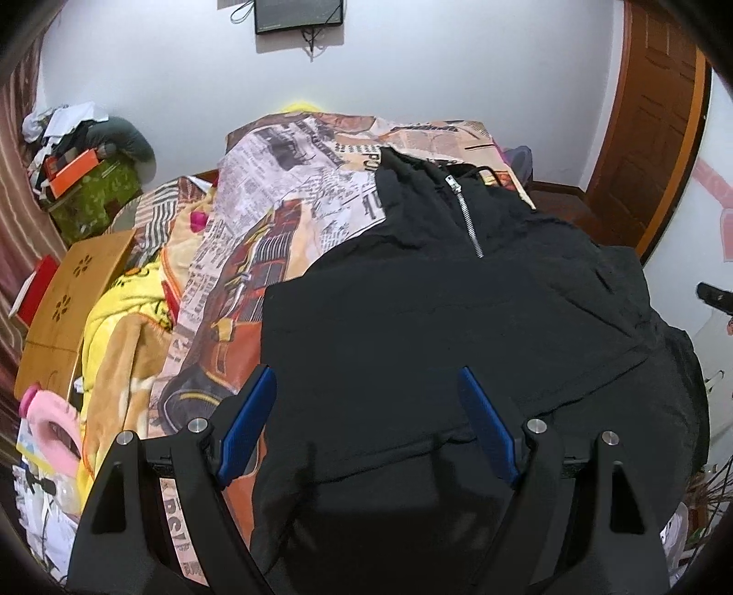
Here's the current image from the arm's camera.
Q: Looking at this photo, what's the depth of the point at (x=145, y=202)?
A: around 28.2 in
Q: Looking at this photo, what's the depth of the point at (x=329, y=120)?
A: around 25.0 in
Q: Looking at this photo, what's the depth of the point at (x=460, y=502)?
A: around 5.5 in
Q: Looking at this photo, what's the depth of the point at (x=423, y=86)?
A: around 44.4 in
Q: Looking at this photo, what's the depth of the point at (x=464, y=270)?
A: around 11.5 in
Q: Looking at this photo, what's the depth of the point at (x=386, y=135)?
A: around 25.1 in
